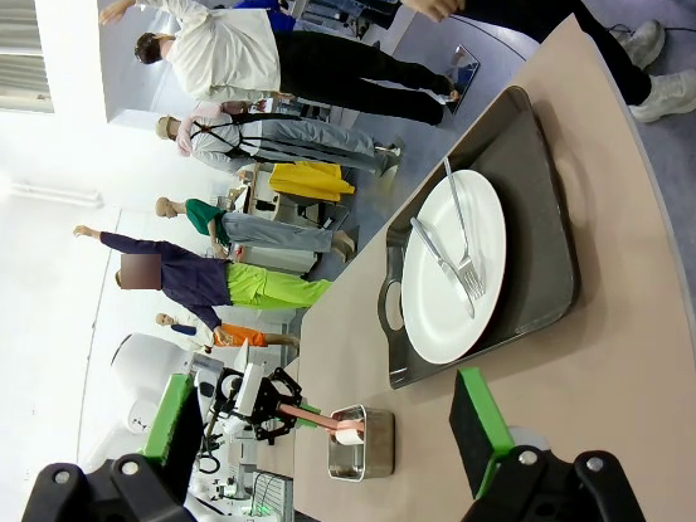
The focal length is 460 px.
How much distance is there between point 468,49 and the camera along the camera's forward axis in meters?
2.20

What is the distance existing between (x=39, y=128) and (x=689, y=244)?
16.874 ft

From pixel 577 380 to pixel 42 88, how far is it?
4912 millimetres

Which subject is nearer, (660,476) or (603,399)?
(660,476)

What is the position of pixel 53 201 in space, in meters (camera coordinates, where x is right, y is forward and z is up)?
(-3.528, 4.668, 0.716)

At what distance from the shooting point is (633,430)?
0.30 metres

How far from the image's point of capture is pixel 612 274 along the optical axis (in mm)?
357

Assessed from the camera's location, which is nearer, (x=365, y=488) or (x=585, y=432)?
(x=585, y=432)

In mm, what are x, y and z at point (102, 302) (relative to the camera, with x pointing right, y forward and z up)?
(-2713, 4551, -460)

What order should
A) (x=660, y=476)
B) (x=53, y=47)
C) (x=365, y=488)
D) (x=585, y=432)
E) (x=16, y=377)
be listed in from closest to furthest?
(x=660, y=476) < (x=585, y=432) < (x=365, y=488) < (x=53, y=47) < (x=16, y=377)

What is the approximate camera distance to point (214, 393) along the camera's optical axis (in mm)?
663

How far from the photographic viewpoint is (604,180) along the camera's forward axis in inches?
14.93

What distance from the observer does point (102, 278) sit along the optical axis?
4676 mm

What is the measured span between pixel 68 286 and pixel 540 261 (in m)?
5.20

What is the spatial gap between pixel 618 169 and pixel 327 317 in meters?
0.88

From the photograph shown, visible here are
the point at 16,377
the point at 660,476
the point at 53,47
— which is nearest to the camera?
the point at 660,476

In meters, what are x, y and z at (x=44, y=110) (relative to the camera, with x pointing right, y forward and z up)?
(-3.097, 3.780, 1.558)

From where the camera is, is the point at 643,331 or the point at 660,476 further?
the point at 643,331

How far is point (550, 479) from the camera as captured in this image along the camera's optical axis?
0.09 m

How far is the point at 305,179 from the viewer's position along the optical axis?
11.610 ft

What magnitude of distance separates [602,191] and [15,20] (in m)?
4.61

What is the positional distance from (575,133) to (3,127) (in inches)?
205.30

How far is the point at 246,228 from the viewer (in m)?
3.34
